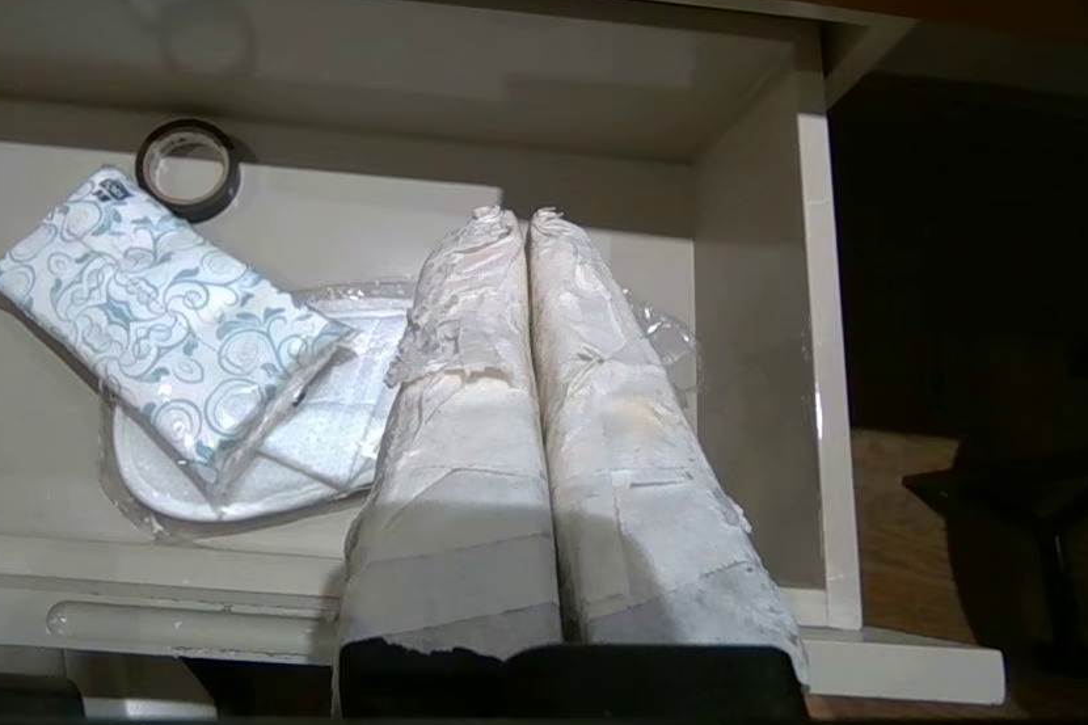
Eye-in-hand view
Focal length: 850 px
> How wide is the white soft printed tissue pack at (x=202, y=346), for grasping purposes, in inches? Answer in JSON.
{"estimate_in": 3.7}
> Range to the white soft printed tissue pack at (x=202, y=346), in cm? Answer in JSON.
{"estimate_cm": 43.5}
